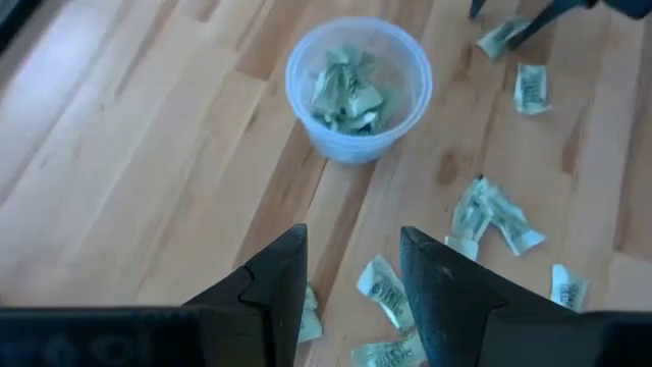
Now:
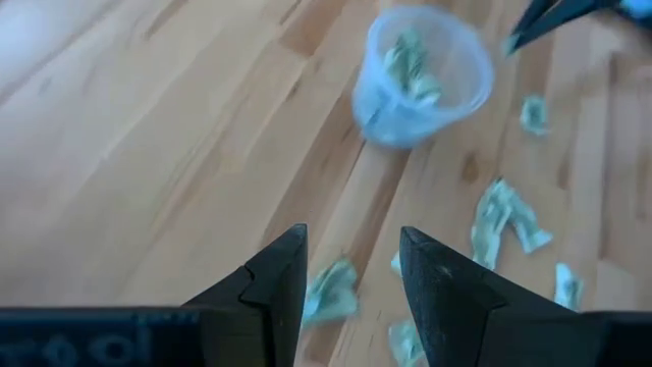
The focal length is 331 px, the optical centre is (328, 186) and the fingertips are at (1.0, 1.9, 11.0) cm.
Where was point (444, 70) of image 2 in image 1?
[389, 71]
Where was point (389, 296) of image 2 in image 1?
[355, 317]
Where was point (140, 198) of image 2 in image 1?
[131, 240]
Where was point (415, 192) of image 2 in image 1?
[383, 203]
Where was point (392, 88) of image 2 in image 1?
[322, 125]
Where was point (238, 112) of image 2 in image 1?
[203, 151]
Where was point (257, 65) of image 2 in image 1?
[216, 100]
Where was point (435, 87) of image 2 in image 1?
[376, 101]
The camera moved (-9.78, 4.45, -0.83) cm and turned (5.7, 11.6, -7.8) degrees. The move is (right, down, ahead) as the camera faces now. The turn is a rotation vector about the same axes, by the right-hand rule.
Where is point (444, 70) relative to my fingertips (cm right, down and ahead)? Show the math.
In image 1: (389, 71)
Lens distortion: small
Without the rotation = (389, 71) rotated by (-5.7, -11.6, 7.8) degrees = (333, 113)
Disparity in x = 333 − 444 = -111 px
Pixels from centre = 333 − 328 = 5 px
Depth = (focal length × move right − pixels from centre × move ahead) / disparity = (331 × (-9.78) − 5 × (-0.83)) / (-111) = (-3237.18 − (-4.15)) / (-111) = -3233.03 / (-111) = 29.1 cm
Right of the camera = (x − centre x) × depth / focal length = (444 − 328) × 29.1 / 331 = 10.2 cm
Down from the camera = (y − centre y) × depth / focal length = (70 − 186) × 29.1 / 331 = -10.2 cm
Offset = (right, down, depth) − fingertips = (10.2, -10.2, 29.1) − (1.0, 1.9, 11.0) = (9.2, -12.1, 18.1) cm
Between the fingers? no
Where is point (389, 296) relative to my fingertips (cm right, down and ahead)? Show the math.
In image 1: (355, 317)
Lens distortion: small
Without the rotation = (355, 317) rotated by (-5.7, -11.6, 7.8) degrees = (266, 356)
Disparity in x = 266 − 389 = -123 px
Pixels from centre = 266 − 328 = -62 px
Depth = (focal length × move right − pixels from centre × move ahead) / disparity = (331 × (-9.78) − (-62) × (-0.83)) / (-123) = (-3237.18 − 51.46) / (-123) = -3288.64 / (-123) = 26.7 cm
Right of the camera = (x − centre x) × depth / focal length = (389 − 328) × 26.7 / 331 = 4.9 cm
Down from the camera = (y − centre y) × depth / focal length = (296 − 186) × 26.7 / 331 = 8.9 cm
Offset = (right, down, depth) − fingertips = (4.9, 8.9, 26.7) − (1.0, 1.9, 11.0) = (3.9, 7.0, 15.7) cm
Between the fingers? no
